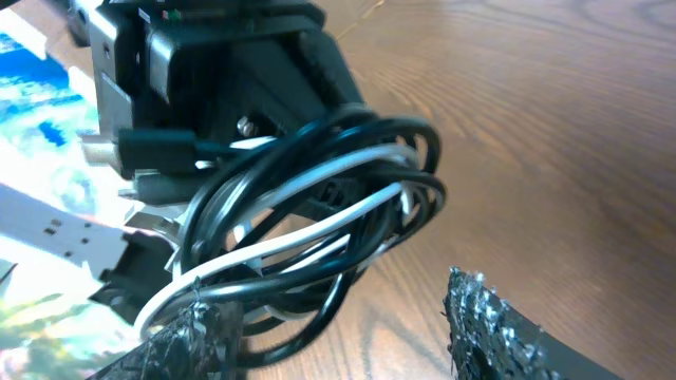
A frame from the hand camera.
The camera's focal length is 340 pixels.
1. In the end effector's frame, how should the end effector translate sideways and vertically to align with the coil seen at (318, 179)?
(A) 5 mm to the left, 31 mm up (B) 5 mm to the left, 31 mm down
(A) 5 mm to the left, 31 mm up
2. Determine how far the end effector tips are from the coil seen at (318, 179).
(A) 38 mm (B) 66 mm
(A) 38 mm
